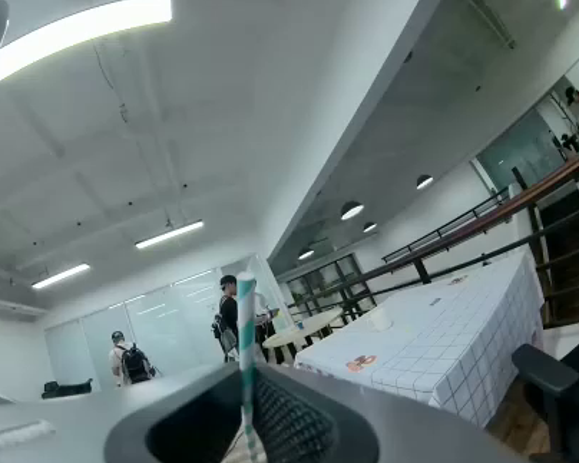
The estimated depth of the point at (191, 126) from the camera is 109 in.
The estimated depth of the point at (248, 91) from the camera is 108 in.
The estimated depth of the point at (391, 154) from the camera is 230 in.
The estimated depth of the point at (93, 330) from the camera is 119 in.
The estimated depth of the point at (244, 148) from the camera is 143 in.
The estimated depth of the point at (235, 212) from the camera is 195 in.
